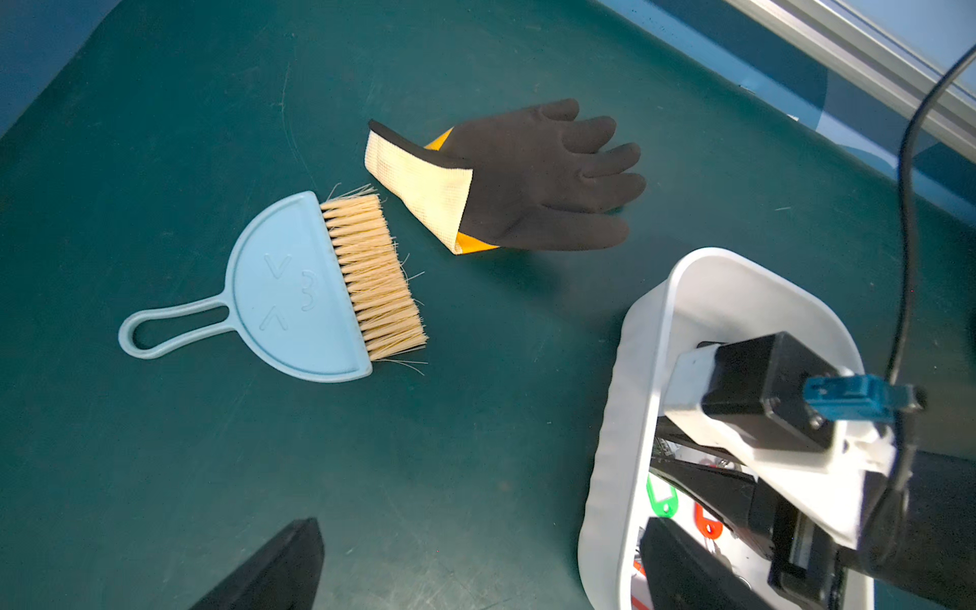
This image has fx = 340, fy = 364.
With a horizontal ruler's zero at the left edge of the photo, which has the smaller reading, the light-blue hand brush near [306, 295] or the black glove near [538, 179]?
The light-blue hand brush

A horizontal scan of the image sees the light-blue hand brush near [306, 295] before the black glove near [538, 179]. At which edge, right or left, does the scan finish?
Right

